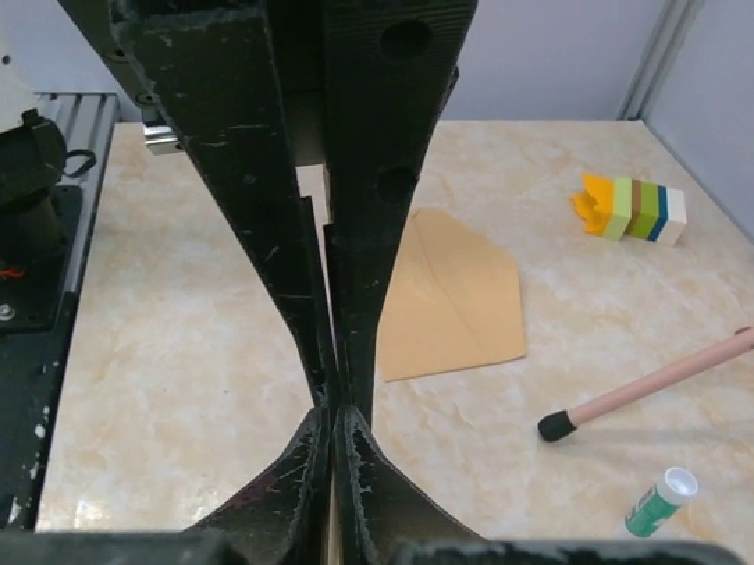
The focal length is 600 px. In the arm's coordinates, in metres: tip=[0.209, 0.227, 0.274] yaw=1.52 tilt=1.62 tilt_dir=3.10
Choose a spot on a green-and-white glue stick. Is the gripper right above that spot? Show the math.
Green-and-white glue stick: at (672, 493)
Going straight down, the gripper lands at: (335, 421)
Error right in the picture ≈ 0.219 m
Error up in the picture ≈ 0.090 m (measured parallel to the ground, though from here the point appears below the landing spot)
Picture right, in the arm's axes = (cos(yaw), sin(yaw)) = (cos(1.52), sin(1.52)) = (0.051, 0.999)
Picture up, in the arm's axes = (-sin(yaw), cos(yaw)) = (-0.999, 0.051)
Move = error right × picture right + error up × picture up = 0.219 × (0.051, 0.999) + 0.090 × (-0.999, 0.051) = (-0.079, 0.223) m
New position = tip + move = (0.209, 0.227) + (-0.079, 0.223) = (0.130, 0.450) m
Length of the move = √((-0.079)² + 0.223²) = 0.237 m
Lined up (within 0.02 m)? 0.237 ≥ 0.02, so no
